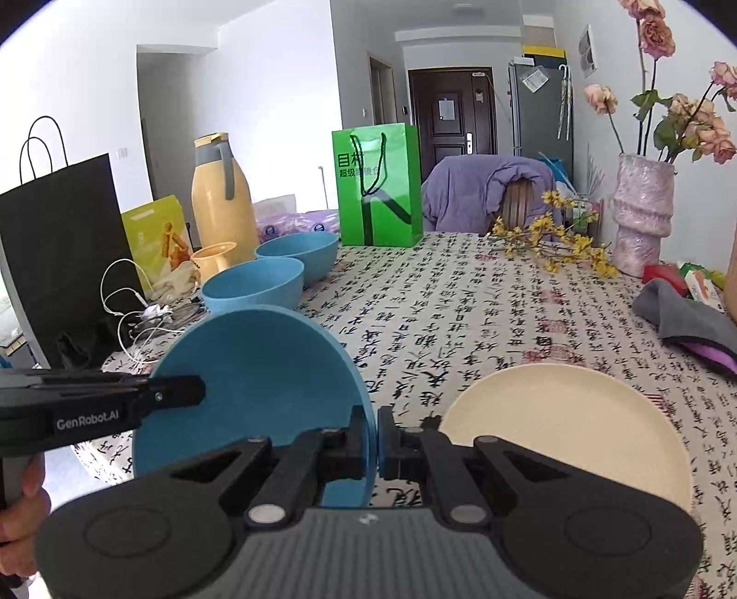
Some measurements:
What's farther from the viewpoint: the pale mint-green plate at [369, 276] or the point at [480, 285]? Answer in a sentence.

This image doesn't seem to have a pale mint-green plate in it.

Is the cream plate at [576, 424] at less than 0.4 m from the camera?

Yes

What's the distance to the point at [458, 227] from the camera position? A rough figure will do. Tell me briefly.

About 1.2 m.

